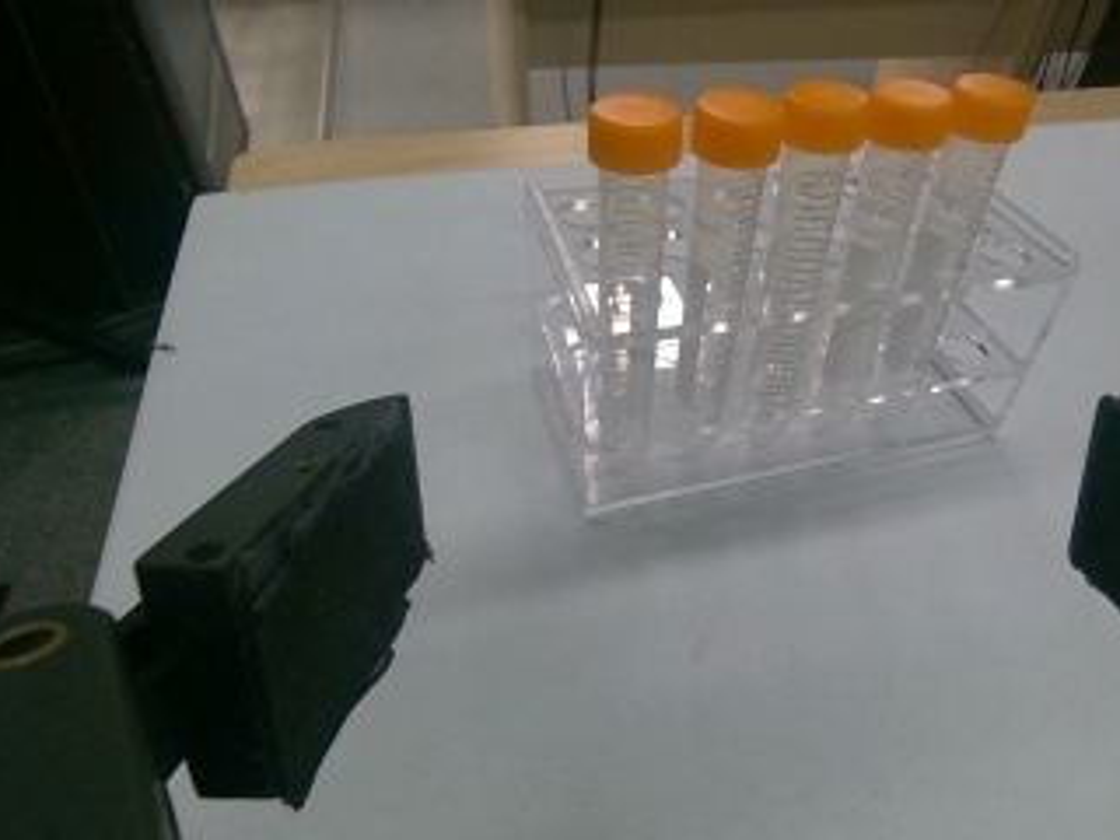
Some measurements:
Let me know the depth of the orange cap @ (635, 124). Report lengths in metres. Return JSON.
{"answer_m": 0.162}

I'm about to grab the orange cap @ (635, 124). How wide is it? Report lengths in metres. Return JSON.
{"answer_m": 0.020}

